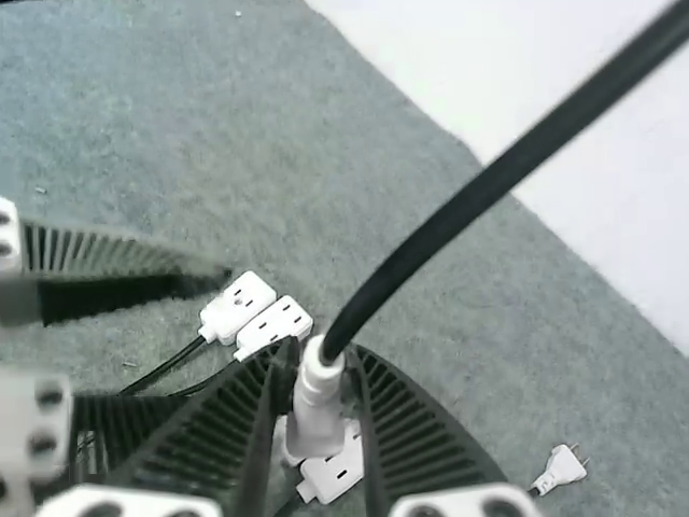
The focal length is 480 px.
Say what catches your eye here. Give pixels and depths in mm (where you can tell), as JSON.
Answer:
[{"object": "white plug", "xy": [310, 414], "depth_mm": 115}, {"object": "black cord", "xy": [484, 183]}, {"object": "outlet socket", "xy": [335, 476], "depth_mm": 286}, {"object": "grey carpet", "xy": [163, 129], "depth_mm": 432}]

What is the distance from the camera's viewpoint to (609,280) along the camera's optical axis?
455 mm

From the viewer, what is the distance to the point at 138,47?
1.597 feet

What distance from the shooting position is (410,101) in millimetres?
541

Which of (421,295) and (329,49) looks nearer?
(421,295)

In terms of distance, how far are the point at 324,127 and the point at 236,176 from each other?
0.11 m

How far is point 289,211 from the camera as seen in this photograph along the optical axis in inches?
16.24

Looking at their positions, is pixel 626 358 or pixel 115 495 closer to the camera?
pixel 115 495

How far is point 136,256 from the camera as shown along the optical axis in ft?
0.50

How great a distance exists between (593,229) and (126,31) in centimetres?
49.8

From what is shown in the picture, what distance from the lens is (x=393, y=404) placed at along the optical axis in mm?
103

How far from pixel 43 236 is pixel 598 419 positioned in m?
0.38

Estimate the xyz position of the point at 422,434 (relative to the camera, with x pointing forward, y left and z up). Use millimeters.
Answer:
(93, -13, -34)

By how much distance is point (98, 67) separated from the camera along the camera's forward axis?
0.46 m

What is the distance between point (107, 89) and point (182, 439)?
44.8cm

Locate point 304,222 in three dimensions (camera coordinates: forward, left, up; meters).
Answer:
(0.410, 0.042, 0.031)

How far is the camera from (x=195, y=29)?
1.719 feet
